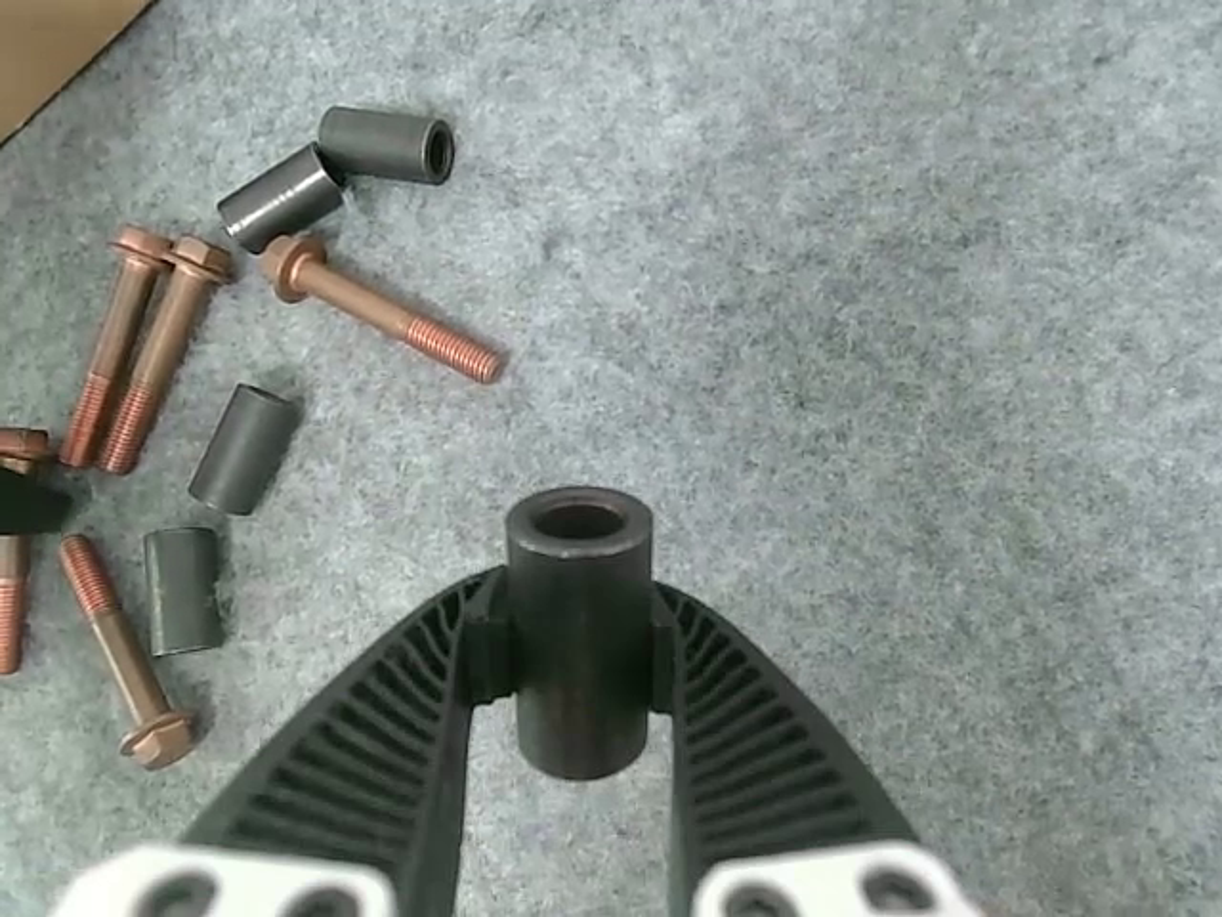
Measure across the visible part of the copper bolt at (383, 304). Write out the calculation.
Actual size ≈ 7.0 cm
Endpoints: (261, 254), (485, 346)
Size in pixels = √((485 - 261)² + (346 - 254)²) = 242 px
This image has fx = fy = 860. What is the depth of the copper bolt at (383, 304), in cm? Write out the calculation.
Distance = focal length × actual size / size in pixels = 860 × 7.0 / 242 = 24.9 cm
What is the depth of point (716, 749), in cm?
9.5
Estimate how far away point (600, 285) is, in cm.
23.8
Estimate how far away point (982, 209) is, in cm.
21.9
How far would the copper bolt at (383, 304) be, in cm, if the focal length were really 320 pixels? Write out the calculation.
Distance = focal length × actual size / size in pixels = 320 × 7.0 / 242 = 9.3 cm
